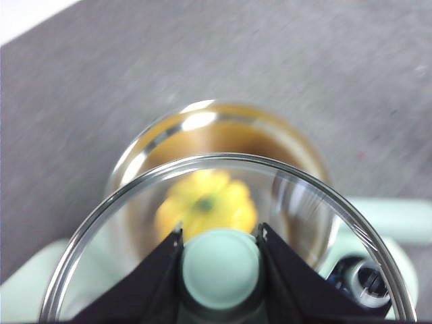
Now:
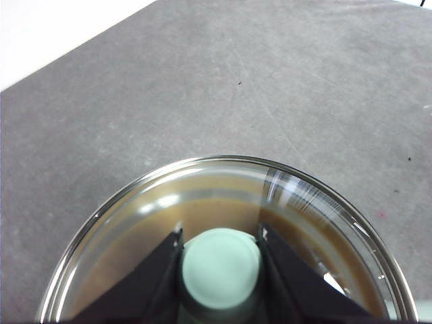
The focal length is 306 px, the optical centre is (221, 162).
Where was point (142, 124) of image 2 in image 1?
[167, 63]
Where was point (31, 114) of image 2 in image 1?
[67, 45]
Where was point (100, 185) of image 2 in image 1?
[131, 113]
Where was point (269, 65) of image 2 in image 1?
[284, 17]
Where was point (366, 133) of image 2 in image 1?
[361, 87]
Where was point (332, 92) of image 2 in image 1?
[338, 48]
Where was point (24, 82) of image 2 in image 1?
[59, 15]
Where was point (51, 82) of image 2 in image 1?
[83, 16]
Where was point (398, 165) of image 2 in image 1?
[383, 116]
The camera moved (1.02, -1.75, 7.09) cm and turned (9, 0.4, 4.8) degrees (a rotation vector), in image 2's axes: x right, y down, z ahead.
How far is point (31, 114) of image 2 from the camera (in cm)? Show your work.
Match in image 1: (67, 45)
Lens distortion: small
With the camera's turn undone = (67, 45) rotated by (-9, -0.4, -4.8) degrees = (64, 110)
Disparity in x = 64 − 31 = 33 px
Pixels from centre = 64 − 221 = -157 px
Depth = (focal length × move right − pixels from centre × move ahead) ÷ disparity = (306 × 1.02 − (-157) × 7.09) ÷ 33 = (312.12 − (-1113.13)) ÷ 33 = 1425.25 ÷ 33 = 43.2 cm
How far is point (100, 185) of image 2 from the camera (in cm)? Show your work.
Match in image 1: (131, 113)
Lens distortion: small
With the camera's turn undone = (131, 113) rotated by (-9, -0.4, -4.8) degrees = (128, 169)
Disparity in x = 128 − 100 = 28 px
Pixels from centre = 128 − 221 = -93 px
Depth = (focal length × move right − pixels from centre × move ahead) ÷ disparity = (306 × 1.02 − (-93) × 7.09) ÷ 28 = (312.12 − (-659.37)) ÷ 28 = 971.49 ÷ 28 = 34.7 cm
